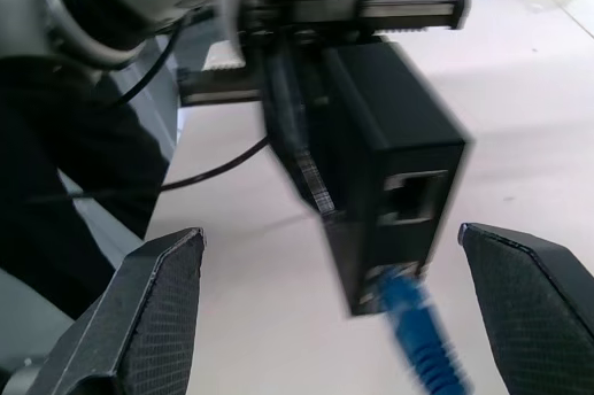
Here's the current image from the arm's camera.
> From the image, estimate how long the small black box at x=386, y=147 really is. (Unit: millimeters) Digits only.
58
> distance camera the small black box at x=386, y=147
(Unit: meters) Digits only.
0.092
